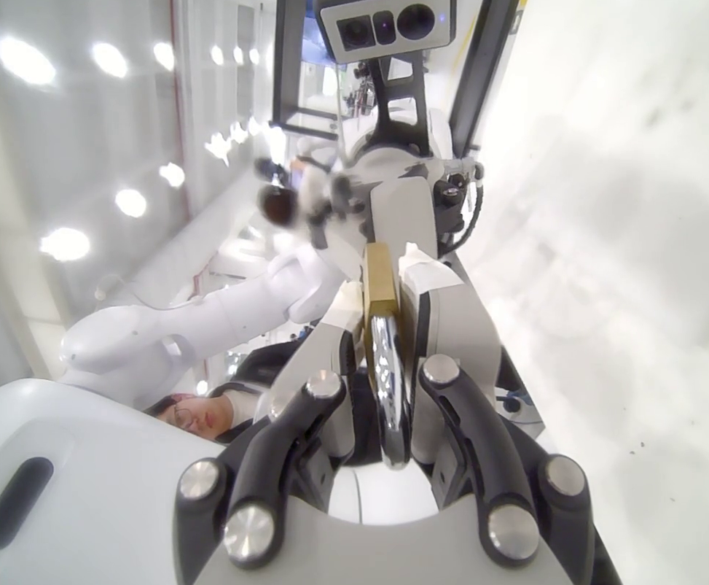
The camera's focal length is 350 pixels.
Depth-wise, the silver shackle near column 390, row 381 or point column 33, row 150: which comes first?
the silver shackle near column 390, row 381
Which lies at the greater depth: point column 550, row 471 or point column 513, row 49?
point column 513, row 49
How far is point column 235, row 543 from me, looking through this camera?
58 mm
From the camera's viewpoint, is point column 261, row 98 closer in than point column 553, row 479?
no
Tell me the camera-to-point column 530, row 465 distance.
70 mm
